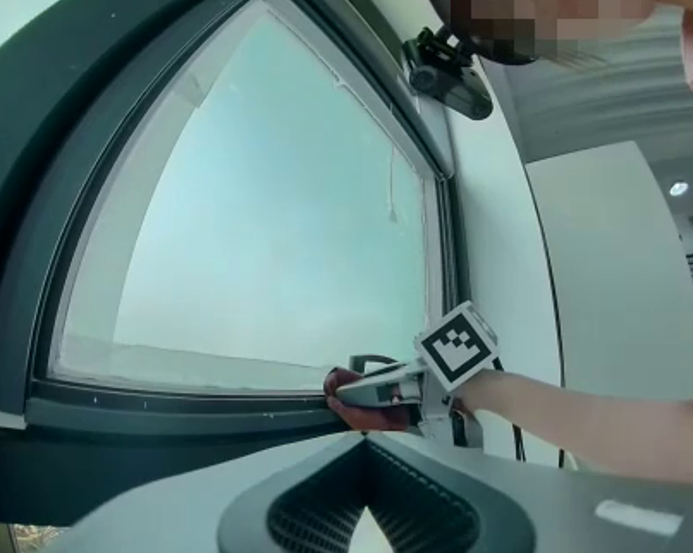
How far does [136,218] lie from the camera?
0.777 feet

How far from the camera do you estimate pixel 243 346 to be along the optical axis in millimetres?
310

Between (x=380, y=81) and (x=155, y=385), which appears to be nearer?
(x=155, y=385)

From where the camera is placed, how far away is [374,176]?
61.2cm

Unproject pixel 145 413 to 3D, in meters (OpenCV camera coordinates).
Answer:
(-0.159, 0.102, 0.157)

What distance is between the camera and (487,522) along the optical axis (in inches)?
1.56

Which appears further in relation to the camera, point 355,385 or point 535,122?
point 535,122

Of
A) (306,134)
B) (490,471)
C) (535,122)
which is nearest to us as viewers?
(490,471)

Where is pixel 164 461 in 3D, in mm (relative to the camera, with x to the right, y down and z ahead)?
(-146, 140, 149)

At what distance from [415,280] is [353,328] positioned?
30.1 cm

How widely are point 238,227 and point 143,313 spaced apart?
0.521 ft

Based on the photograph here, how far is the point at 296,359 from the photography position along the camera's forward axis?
36.5 centimetres

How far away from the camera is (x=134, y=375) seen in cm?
21.0

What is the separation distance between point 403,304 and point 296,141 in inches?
16.86

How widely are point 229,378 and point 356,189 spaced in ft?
1.424

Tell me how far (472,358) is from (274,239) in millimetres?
303

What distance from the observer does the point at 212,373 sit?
0.273 metres

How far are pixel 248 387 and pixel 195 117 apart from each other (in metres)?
0.362

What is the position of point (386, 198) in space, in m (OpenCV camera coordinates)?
(0.097, -0.197, 0.639)

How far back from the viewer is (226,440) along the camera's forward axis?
19.1 centimetres

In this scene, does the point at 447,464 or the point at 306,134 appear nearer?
the point at 447,464

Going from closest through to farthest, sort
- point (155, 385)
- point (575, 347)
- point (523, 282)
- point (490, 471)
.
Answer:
point (490, 471) → point (155, 385) → point (575, 347) → point (523, 282)

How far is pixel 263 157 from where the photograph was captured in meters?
0.378
